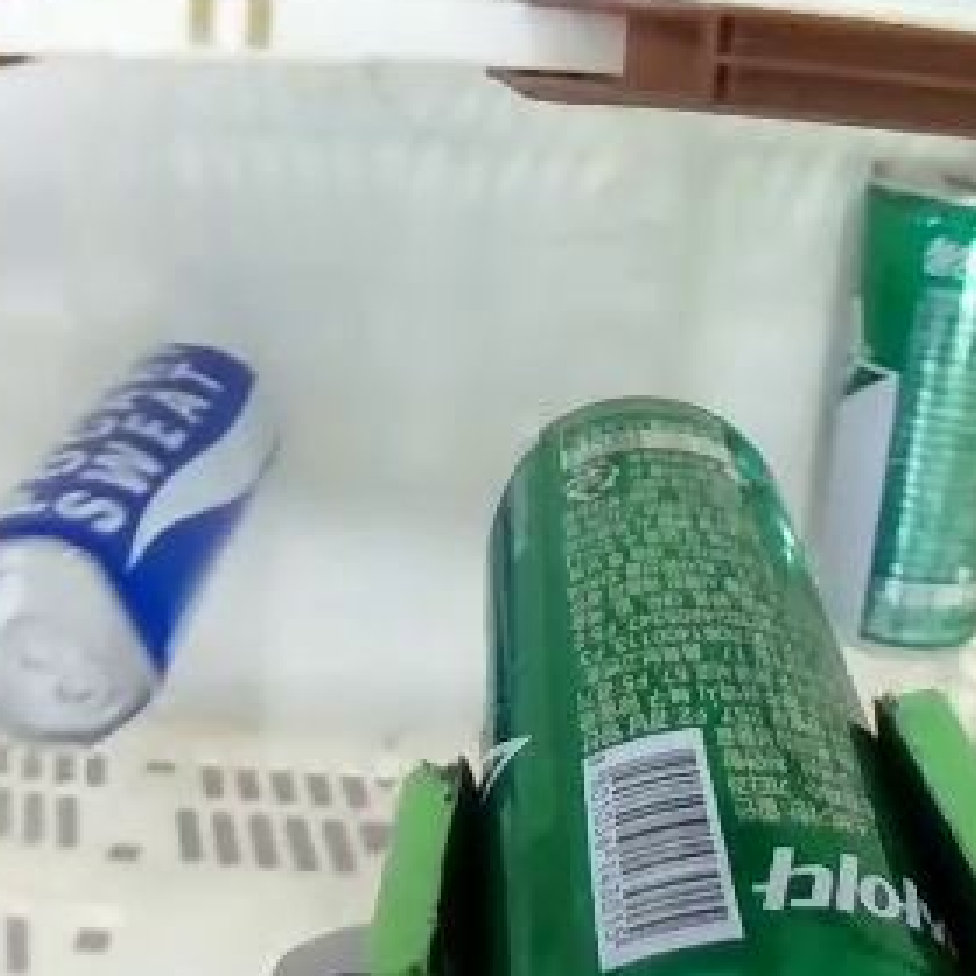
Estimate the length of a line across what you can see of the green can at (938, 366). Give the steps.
Actual size ~ 13.4 cm
Edge pixels: (899, 645), (967, 170)
Size in the image = sqrt((967 - 899)**2 + (645 - 170)**2) = 480 px
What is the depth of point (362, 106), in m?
0.330
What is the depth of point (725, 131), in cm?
33.6
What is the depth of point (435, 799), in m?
0.132
